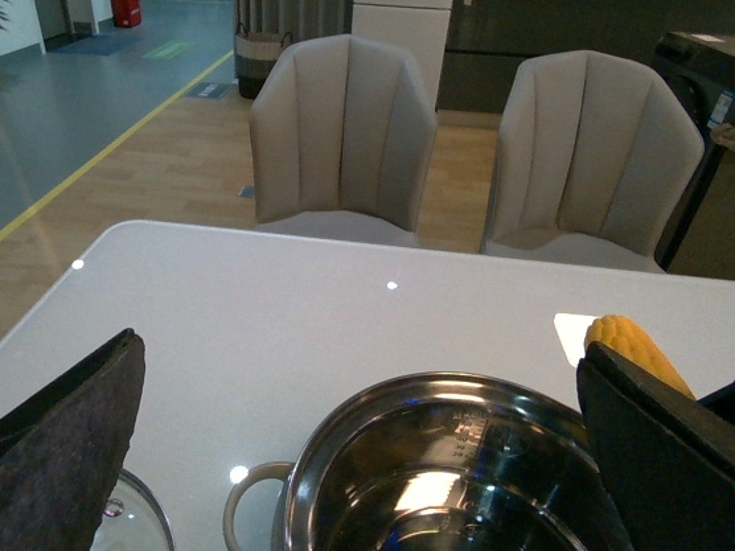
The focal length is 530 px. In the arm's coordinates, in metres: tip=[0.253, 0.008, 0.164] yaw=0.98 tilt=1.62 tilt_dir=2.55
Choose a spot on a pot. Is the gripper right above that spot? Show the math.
Pot: at (458, 472)
Going straight down, the gripper lands: below the image
Gap right in the image: about 0.109 m
Gap up in the image: about 0.190 m
Image right, in the arm's axes = (cos(yaw), sin(yaw)) = (cos(0.98), sin(0.98)) = (0.557, 0.830)
Image up, in the arm's axes = (-sin(yaw), cos(yaw)) = (-0.830, 0.557)
Move = gap right * image right + gap up * image up = 0.109 * (0.557, 0.830) + 0.190 * (-0.830, 0.557) = (-0.097, 0.196) m
Target = tip + move = (0.253, 0.008) + (-0.097, 0.196) = (0.156, 0.204) m
Distance to move = sqrt((-0.097)^2 + 0.196^2) = 0.219 m
Lined up (within 0.02 m)? 0.219 >= 0.02, so no
